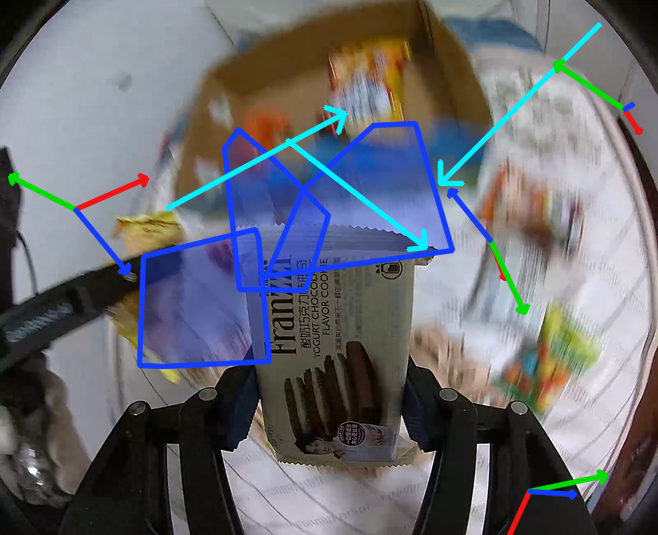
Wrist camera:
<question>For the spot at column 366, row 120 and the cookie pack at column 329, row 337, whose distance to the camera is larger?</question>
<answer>spot at column 366, row 120</answer>
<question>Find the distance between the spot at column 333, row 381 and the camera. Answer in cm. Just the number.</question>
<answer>9.3</answer>
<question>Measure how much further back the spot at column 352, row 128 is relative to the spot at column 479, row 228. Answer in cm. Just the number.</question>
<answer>5.2</answer>
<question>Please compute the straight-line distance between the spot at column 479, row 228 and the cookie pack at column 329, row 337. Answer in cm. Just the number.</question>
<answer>20.9</answer>
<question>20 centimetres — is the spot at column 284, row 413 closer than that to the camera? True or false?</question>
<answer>true</answer>
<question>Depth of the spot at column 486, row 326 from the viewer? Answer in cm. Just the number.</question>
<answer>20.0</answer>
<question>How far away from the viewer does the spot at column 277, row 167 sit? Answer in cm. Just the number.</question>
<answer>21.5</answer>
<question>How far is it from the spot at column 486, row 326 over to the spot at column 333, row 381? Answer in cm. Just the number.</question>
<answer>17.9</answer>
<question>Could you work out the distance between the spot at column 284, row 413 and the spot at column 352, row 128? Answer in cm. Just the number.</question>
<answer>29.9</answer>
